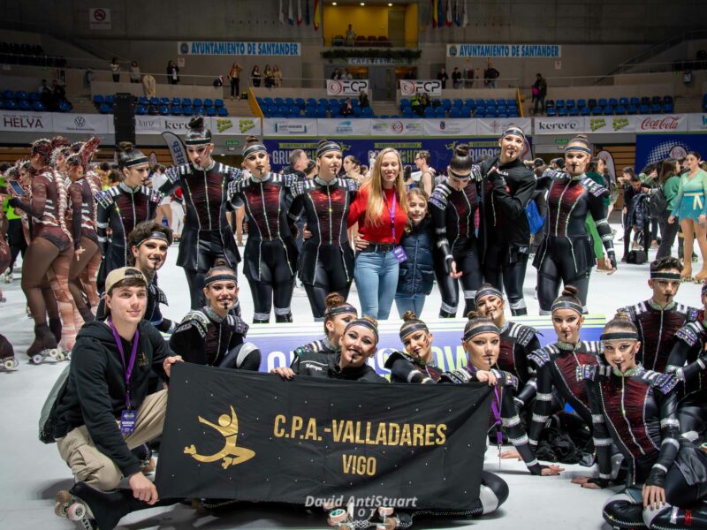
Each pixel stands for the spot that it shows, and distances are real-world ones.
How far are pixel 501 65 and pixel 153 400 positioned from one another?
99.5 feet

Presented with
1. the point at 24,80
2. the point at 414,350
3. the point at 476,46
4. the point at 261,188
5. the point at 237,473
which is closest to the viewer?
the point at 237,473

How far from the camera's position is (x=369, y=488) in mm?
3693

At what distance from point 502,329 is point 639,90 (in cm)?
2678

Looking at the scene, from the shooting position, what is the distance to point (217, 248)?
6.30 m

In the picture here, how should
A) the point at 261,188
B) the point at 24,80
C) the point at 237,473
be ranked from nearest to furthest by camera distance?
the point at 237,473 < the point at 261,188 < the point at 24,80

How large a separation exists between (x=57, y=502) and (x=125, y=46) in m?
29.5

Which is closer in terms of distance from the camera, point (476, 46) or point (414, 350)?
point (414, 350)

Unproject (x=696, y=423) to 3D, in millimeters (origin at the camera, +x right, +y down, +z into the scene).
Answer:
(2129, 984, 4604)

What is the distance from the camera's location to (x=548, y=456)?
4494 millimetres

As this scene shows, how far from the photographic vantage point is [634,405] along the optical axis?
12.9 feet

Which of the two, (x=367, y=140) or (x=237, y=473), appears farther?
(x=367, y=140)

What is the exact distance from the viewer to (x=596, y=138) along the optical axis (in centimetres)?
2715

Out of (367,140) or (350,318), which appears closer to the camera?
(350,318)

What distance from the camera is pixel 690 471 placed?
3567mm

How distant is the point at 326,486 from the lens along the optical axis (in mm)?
3707

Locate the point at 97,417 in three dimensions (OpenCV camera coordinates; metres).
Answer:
(-1.22, 0.73, 3.59)

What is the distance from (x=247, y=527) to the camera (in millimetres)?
3696

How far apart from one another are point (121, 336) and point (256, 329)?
1.56m

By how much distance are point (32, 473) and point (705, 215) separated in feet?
30.3

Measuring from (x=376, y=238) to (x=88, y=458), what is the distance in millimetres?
3224

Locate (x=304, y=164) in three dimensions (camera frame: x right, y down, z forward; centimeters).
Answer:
(-63, -130, 967)

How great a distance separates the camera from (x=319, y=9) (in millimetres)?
31457
